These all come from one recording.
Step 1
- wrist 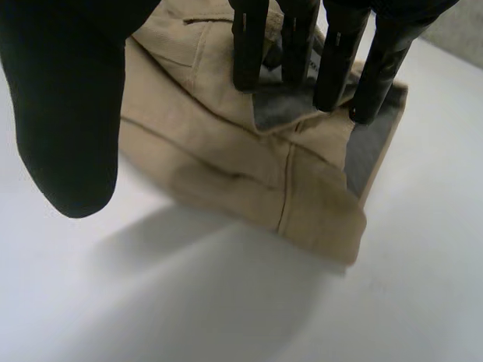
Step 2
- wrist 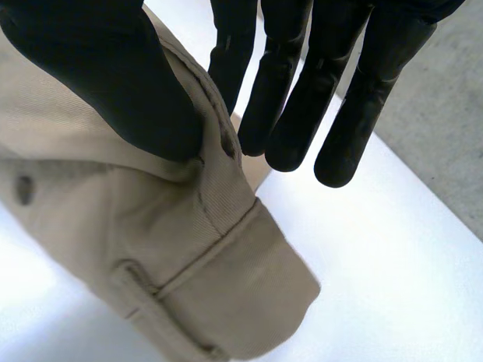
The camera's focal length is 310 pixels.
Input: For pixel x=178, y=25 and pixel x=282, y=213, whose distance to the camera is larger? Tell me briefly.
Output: Pixel x=178, y=25, by depth.
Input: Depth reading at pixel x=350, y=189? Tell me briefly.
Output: Depth: 0.442 meters.
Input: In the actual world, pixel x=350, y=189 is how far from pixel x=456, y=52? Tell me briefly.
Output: About 0.307 meters.
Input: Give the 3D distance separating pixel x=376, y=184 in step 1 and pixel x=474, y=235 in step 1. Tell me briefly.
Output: ~0.069 meters
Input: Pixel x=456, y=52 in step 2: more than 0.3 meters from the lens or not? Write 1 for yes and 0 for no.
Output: 1
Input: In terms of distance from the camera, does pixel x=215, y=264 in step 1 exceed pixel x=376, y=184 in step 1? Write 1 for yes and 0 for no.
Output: 0
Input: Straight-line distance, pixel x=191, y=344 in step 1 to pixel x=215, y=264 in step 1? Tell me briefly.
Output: Estimated: 0.036 meters.
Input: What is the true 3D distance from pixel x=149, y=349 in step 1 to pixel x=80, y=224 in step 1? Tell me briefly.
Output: Roughly 0.068 meters.
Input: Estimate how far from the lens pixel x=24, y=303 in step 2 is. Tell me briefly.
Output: 0.193 meters or so.
